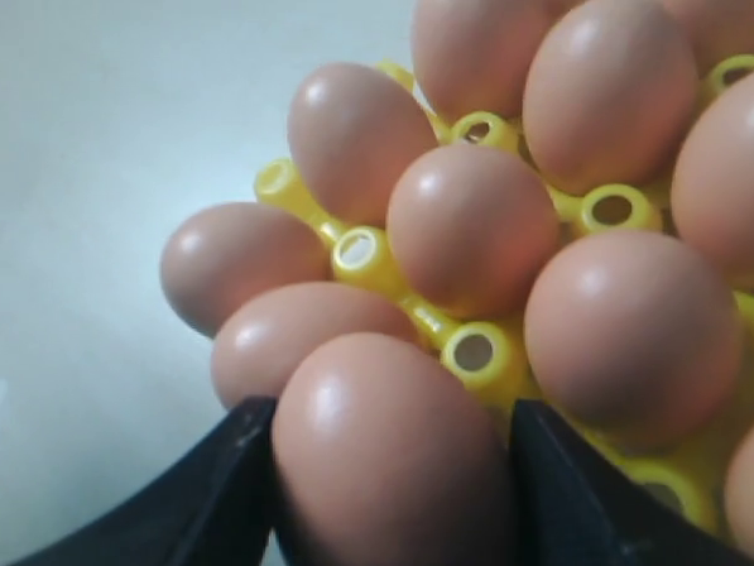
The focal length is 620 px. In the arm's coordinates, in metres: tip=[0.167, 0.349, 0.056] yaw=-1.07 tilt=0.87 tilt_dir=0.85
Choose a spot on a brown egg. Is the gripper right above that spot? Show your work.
Brown egg: at (392, 474)
Spot straight below the gripper: (398, 442)
Offset right in the image ≈ 0.009 m
Offset up in the image ≈ -0.010 m
Image right, in the arm's axes = (cos(yaw), sin(yaw)) = (cos(-1.07), sin(-1.07)) = (0.480, -0.877)
Image up, in the arm's axes = (-sin(yaw), cos(yaw)) = (0.877, 0.480)
Move = offset right × image right + offset up × image up = 0.009 × (0.480, -0.877) + (-0.010) × (0.877, 0.480) = (-0.004, -0.013) m
Goal = tip + move = (0.167, 0.349) + (-0.004, -0.013) = (0.163, 0.336) m
Distance to move = √((-0.004)² + (-0.013)²) = 0.014 m
Lined up (within 0.02 m)? 0.014 < 0.02, so yes
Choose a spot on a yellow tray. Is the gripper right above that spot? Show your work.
Yellow tray: at (475, 353)
Spot straight below the gripper: (398, 442)
Offset right in the image ≈ 0.010 m
Offset up in the image ≈ 0.025 m
Image right, in the arm's axes = (cos(yaw), sin(yaw)) = (cos(-1.07), sin(-1.07)) = (0.480, -0.877)
Image up, in the arm's axes = (-sin(yaw), cos(yaw)) = (0.877, 0.480)
Move = offset right × image right + offset up × image up = 0.010 × (0.480, -0.877) + 0.025 × (0.877, 0.480) = (0.027, 0.003) m
Goal = tip + move = (0.167, 0.349) + (0.027, 0.003) = (0.194, 0.352) m
Distance to move = √(0.027² + 0.003²) = 0.027 m
Lined up (within 0.02 m)? 0.027 ≥ 0.02, so no
